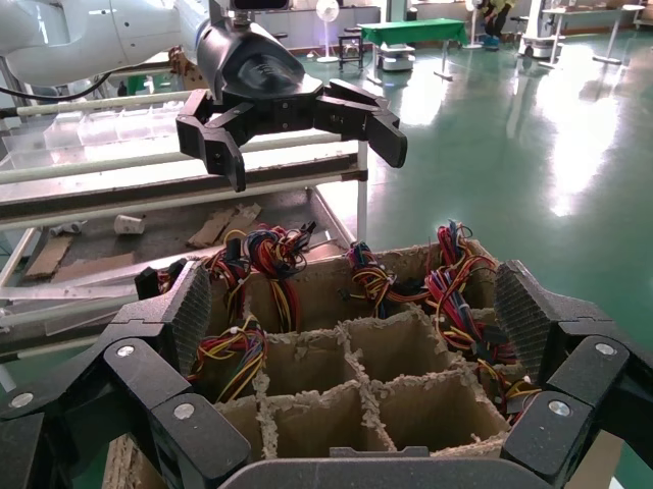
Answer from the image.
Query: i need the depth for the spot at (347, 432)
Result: 395 mm
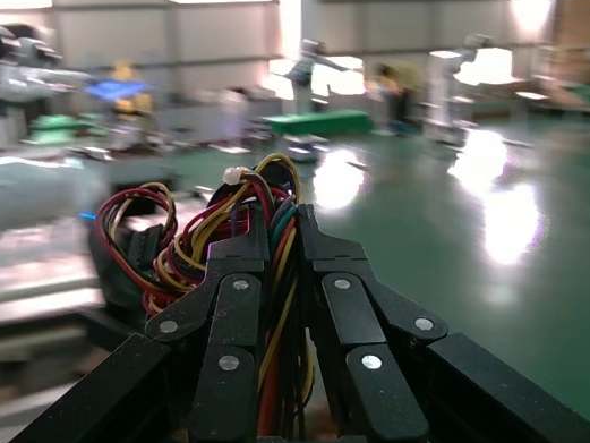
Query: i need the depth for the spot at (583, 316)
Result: 2669 mm
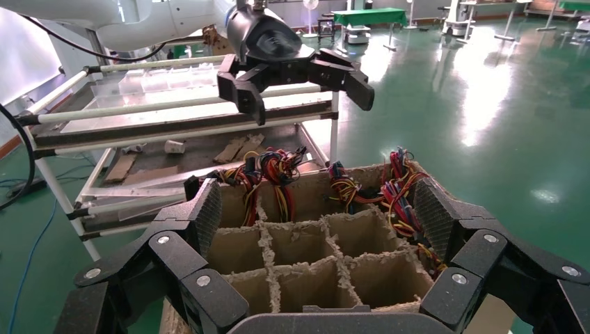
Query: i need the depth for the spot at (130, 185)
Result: 1384 mm
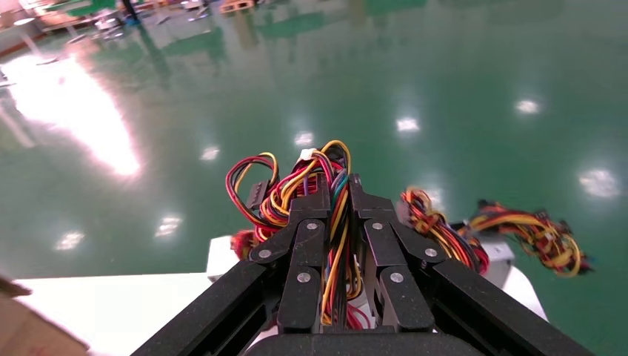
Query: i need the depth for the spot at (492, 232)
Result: 392 mm
